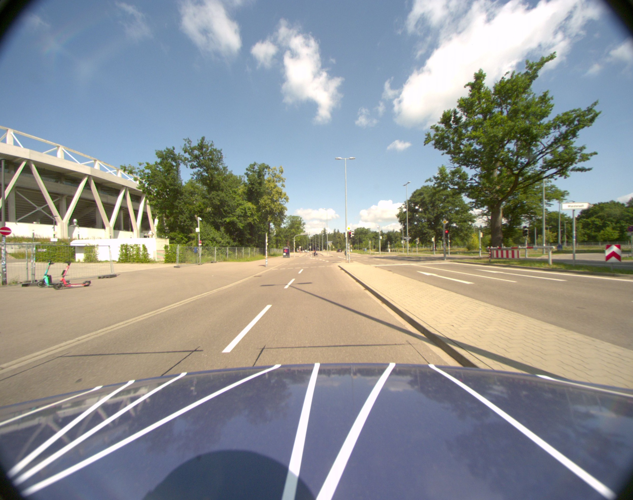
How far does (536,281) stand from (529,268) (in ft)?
14.2

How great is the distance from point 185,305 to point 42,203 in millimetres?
84302

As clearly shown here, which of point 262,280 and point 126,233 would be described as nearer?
point 262,280

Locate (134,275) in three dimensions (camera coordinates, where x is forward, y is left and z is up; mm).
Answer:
(15907, 13076, -1637)

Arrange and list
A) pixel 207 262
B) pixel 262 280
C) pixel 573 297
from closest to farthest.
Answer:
pixel 573 297, pixel 262 280, pixel 207 262

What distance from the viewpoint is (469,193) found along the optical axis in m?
21.6

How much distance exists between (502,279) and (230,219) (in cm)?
3375

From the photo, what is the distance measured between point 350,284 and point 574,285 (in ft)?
27.0

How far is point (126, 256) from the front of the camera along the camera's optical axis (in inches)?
1071

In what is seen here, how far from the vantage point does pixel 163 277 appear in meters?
14.7

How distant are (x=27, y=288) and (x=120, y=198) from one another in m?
72.2

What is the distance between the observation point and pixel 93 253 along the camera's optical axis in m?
27.8

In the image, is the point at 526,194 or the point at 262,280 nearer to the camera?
the point at 262,280

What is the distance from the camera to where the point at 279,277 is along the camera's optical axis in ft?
46.4

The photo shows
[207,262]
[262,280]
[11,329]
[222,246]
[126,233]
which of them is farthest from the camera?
[126,233]

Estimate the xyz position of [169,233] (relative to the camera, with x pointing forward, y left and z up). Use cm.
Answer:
(4061, 2715, 350)

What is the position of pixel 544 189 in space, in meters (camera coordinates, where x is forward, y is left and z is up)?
(28.88, -29.44, 8.20)

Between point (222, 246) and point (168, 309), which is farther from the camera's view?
point (222, 246)

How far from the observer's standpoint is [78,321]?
5.71 meters

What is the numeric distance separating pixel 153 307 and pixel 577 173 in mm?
30499

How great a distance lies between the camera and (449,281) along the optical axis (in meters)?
10.1

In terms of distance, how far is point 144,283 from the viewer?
12.3m

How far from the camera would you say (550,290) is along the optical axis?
7.59 metres
